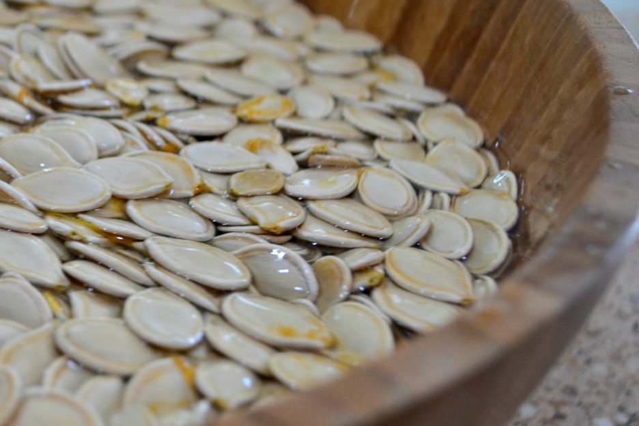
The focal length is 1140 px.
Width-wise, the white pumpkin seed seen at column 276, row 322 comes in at 1.1 cm.
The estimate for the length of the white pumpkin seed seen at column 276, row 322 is 1.9 cm.
